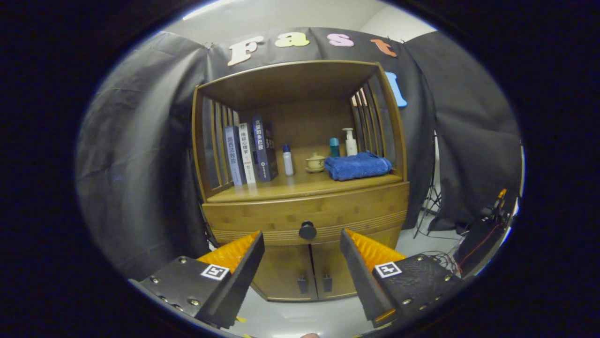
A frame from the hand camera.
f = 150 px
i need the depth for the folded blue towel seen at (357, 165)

About 15.5in from the camera.

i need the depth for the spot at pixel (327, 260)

About 14.6in from the camera.

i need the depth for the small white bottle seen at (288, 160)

About 23.3in from the camera.

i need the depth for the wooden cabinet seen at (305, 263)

About 14.9in from the camera.

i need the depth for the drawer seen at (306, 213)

About 13.4in from the camera.

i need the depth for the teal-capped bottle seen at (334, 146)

About 23.0in from the camera.

